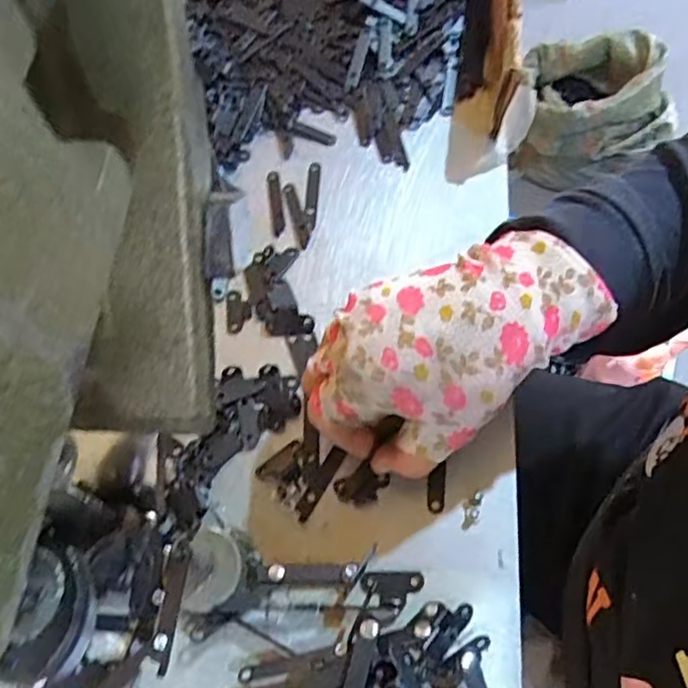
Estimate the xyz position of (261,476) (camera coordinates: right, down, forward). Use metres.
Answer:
(-0.044, 0.071, 0.338)

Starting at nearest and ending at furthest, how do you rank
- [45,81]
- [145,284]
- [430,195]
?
[45,81] < [145,284] < [430,195]

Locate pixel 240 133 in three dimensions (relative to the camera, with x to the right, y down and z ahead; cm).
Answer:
(-7.2, -14.7, 44.8)

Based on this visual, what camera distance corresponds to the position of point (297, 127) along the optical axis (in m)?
0.452

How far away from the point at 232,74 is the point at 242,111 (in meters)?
0.033

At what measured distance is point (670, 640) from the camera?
0.288m

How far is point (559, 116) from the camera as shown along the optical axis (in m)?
1.241

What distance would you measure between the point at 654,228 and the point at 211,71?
0.326 metres

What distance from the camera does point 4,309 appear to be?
0.093m

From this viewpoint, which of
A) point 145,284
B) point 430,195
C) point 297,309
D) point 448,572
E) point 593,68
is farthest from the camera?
point 593,68

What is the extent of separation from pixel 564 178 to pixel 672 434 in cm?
115.1

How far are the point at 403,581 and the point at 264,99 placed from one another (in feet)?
1.108

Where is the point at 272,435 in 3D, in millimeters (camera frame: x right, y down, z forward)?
(-39, 50, 348)

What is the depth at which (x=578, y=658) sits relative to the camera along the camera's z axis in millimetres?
418

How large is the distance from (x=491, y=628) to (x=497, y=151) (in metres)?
0.299

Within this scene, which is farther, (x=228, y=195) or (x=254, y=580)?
(x=228, y=195)

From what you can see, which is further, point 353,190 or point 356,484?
point 353,190

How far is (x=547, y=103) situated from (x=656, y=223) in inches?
44.19

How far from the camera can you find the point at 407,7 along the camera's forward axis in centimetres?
48.3

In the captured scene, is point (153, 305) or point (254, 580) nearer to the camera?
point (153, 305)

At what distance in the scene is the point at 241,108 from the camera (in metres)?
0.455

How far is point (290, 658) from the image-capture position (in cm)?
28.8

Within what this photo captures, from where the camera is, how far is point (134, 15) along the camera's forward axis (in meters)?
0.139
